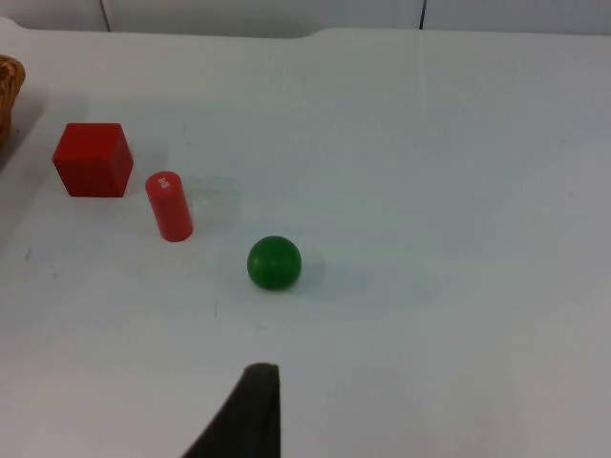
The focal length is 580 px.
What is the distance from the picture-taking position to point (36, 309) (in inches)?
18.41

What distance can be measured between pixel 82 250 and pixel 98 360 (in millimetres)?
114

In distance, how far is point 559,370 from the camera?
426mm

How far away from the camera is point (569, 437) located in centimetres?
39.4

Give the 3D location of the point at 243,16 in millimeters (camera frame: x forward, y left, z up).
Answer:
(752, 77, 294)

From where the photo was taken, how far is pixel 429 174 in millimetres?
564

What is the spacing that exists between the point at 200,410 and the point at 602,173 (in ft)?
1.413

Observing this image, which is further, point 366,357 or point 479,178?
point 479,178

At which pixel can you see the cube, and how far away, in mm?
(92, 158), 510 mm

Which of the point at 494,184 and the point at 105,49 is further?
the point at 105,49

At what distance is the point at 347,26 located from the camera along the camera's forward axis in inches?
29.51

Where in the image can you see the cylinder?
(169, 204)

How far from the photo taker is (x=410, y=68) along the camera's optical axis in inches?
26.87

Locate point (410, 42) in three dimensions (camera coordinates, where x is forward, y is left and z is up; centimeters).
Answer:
(71.8, -13.0, 24.9)

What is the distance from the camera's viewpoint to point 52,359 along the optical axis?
1.440ft

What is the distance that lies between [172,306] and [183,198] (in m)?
0.090

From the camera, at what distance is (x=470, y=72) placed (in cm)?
67.5

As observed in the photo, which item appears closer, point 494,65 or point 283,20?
point 494,65

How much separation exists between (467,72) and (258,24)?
27.5 centimetres
